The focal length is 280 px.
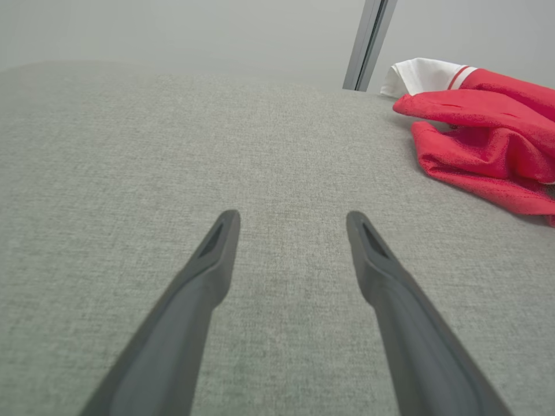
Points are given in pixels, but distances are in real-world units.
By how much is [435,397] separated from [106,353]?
122 millimetres

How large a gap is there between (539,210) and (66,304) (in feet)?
0.939

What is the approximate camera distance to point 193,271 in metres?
0.079

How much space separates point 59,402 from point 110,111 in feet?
0.732

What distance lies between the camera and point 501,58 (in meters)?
0.584

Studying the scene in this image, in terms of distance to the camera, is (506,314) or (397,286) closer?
(397,286)

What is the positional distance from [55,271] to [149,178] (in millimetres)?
73

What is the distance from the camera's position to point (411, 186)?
207 mm

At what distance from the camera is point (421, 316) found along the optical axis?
64 mm

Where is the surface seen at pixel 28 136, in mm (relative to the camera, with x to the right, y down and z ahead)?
(-186, -54, 220)

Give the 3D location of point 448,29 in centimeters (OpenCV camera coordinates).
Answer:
(36.8, -38.7, 56.0)

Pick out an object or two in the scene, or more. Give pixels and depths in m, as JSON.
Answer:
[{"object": "garment", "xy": [511, 132], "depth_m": 0.193}]

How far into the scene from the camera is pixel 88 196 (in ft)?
0.580

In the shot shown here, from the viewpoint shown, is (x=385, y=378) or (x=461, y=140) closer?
(x=385, y=378)

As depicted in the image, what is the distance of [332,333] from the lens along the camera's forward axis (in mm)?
130

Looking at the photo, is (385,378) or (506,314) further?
(506,314)

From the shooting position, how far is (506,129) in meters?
0.195

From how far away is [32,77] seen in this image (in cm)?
30.8
